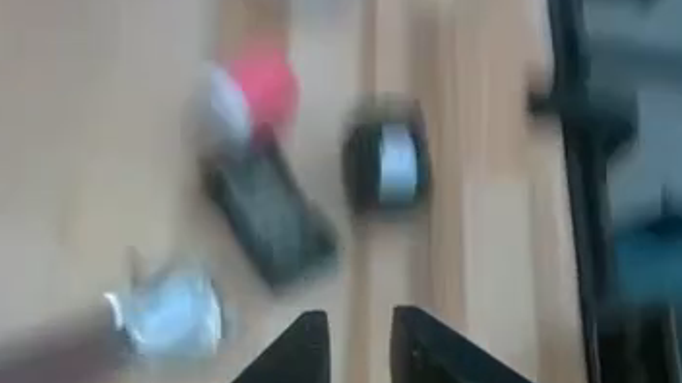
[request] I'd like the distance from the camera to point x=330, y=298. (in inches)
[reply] 10.0 in.
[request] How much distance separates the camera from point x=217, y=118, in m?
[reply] 0.273 m.
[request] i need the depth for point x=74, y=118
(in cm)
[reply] 25.9 cm.
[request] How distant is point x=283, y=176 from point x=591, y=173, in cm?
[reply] 15.2 cm.
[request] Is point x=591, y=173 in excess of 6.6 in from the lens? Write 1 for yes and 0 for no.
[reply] 1
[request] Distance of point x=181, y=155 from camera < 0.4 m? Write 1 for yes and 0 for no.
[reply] 1
